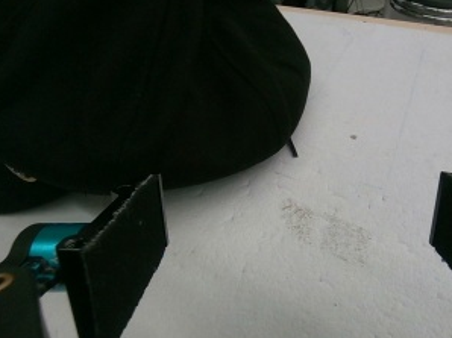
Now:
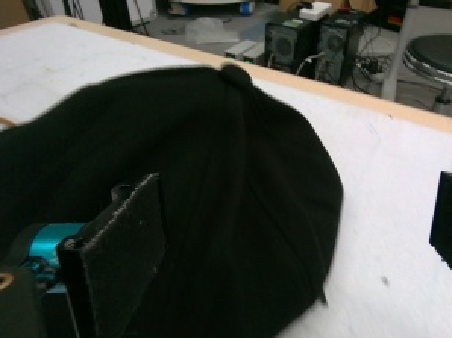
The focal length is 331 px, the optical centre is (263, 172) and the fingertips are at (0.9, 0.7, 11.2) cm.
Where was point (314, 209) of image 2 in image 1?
[278, 68]
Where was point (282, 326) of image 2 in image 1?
[257, 161]
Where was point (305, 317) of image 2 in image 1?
[276, 164]
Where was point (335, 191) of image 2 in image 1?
[300, 57]
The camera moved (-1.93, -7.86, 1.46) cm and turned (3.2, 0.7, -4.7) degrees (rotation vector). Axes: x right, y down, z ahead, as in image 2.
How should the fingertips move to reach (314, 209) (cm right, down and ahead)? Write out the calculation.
Match in image 1: (278, 68)
Lens distortion: small
Without the rotation = (278, 68) rotated by (-3.2, -0.7, 4.7) degrees = (281, 89)
Parallax in y = 89 - 209 = -120 px
Pixels from centre = 89 - 172 = -83 px
Depth = (focal length * move down - pixels from centre * move ahead) / parallax = (331 * (-7.86) - (-83) * 1.46) / (-120) = (-2601.66 - (-121.18)) / (-120) = -2480.48 / (-120) = 20.7 cm
Right of the camera = (x - centre x) * depth / focal length = (314 - 263) * 20.7 / 331 = 3.2 cm
Down from the camera = (y - centre y) * depth / focal length = (209 - 172) * 20.7 / 331 = 2.3 cm
Offset = (right, down, depth) - fingertips = (3.2, 2.3, 20.7) - (0.9, 0.7, 11.2) = (2.3, 1.6, 9.5) cm
If I closed now, would that point be between the fingertips? no
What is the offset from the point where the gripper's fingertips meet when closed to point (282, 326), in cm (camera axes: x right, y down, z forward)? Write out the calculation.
Match in image 1: (257, 161)
Lens distortion: small
Without the rotation = (257, 161) rotated by (-3.2, -0.7, 4.7) degrees = (253, 179)
Parallax in y = 179 - 326 = -147 px
Pixels from centre = 179 - 172 = 7 px
Depth = (focal length * move down - pixels from centre * move ahead) / parallax = (331 * (-7.86) - 7 * 1.46) / (-147) = (-2601.66 - 10.22) / (-147) = -2611.88 / (-147) = 17.8 cm
Right of the camera = (x - centre x) * depth / focal length = (282 - 263) * 17.8 / 331 = 1.0 cm
Down from the camera = (y - centre y) * depth / focal length = (326 - 172) * 17.8 / 331 = 8.3 cm
Offset = (right, down, depth) - fingertips = (1.0, 8.3, 17.8) - (0.9, 0.7, 11.2) = (0.1, 7.6, 6.6) cm
If I closed now, would that point be between the fingertips? no
